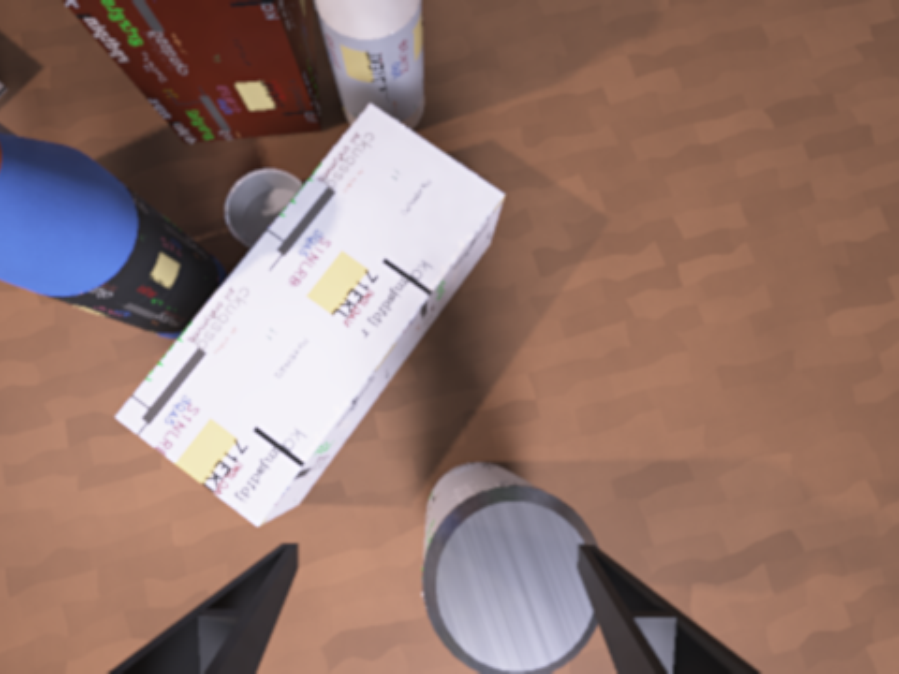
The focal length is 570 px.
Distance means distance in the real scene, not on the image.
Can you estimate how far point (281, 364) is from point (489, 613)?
Approx. 12.7 cm

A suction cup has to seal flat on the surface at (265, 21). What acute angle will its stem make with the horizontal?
Approx. 0 degrees

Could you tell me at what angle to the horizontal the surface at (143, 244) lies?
Approx. 90 degrees

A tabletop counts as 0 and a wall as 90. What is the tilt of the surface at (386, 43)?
Approx. 90 degrees

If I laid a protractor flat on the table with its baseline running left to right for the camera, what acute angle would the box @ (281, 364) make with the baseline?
Approx. 54 degrees

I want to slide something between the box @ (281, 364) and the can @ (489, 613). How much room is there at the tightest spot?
Approx. 5.1 cm

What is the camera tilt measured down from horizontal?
Approx. 80 degrees

